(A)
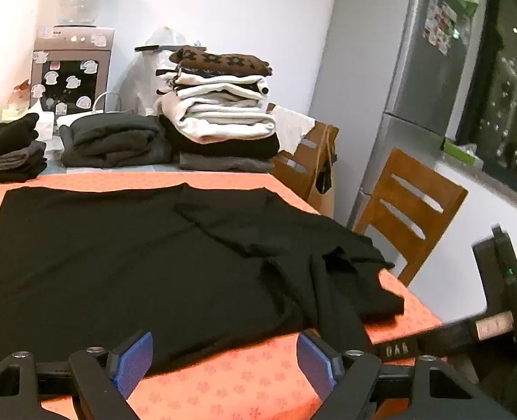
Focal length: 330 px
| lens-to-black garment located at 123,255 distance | 0.4 metres |
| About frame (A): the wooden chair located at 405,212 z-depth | 1.2 metres |
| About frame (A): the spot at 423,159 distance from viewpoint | 1.6 metres |
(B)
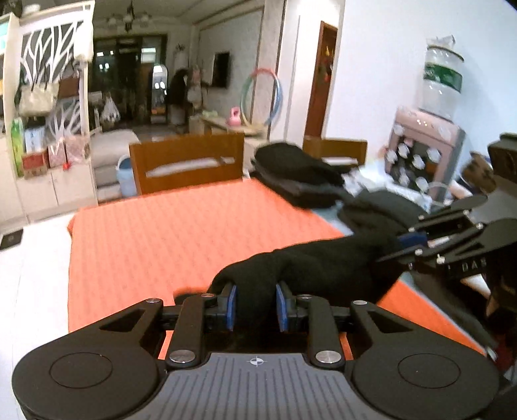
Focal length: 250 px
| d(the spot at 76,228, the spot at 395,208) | 0.7 metres |
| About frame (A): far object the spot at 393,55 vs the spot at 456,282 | the spot at 456,282 |
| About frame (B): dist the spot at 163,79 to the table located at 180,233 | 4.8 metres |
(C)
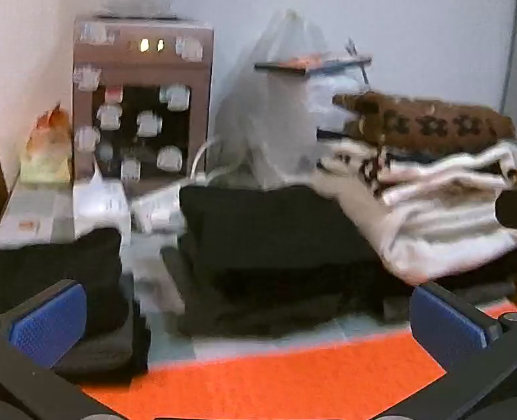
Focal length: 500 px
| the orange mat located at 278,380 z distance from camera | 0.5 metres |
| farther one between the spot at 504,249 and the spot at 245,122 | the spot at 245,122 |
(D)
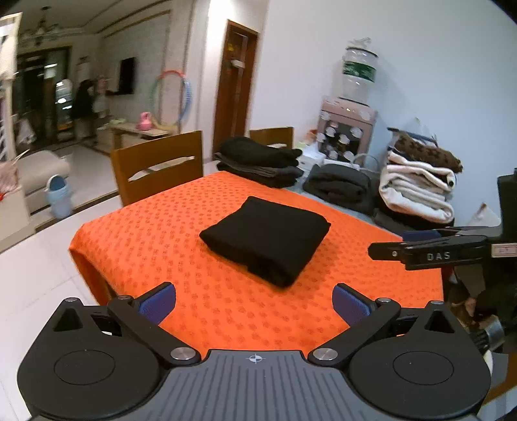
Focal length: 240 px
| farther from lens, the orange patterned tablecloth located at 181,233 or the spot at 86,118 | the spot at 86,118 |
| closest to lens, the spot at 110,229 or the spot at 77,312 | the spot at 77,312 |
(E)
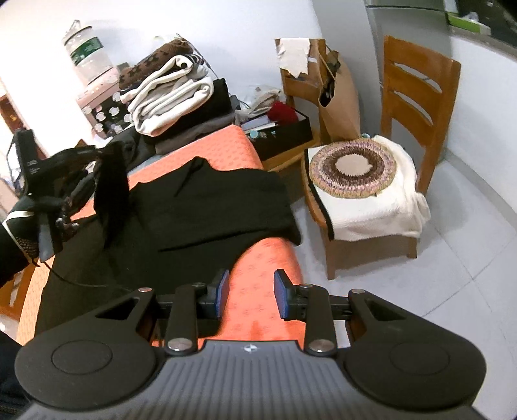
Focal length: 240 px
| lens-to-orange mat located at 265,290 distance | 0.3 metres |
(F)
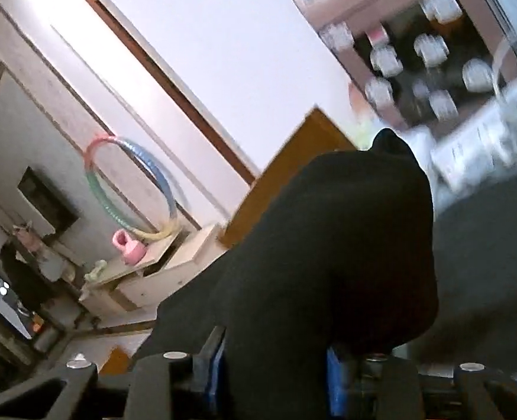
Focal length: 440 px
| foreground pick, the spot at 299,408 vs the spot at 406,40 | the spot at 299,408 |
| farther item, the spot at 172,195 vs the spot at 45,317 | the spot at 45,317 |
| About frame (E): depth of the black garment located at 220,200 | 0.4 metres |
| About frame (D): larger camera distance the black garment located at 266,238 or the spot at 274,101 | the spot at 274,101 |
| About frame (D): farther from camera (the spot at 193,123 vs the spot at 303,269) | the spot at 193,123 |
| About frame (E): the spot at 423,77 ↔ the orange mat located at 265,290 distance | 0.8 metres |
